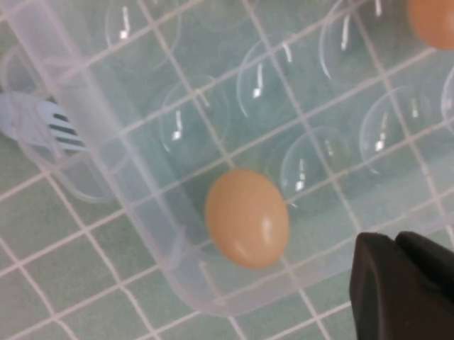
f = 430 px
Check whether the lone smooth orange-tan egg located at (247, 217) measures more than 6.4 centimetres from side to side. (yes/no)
no
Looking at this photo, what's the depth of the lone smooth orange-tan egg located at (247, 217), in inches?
approx. 8.1 inches
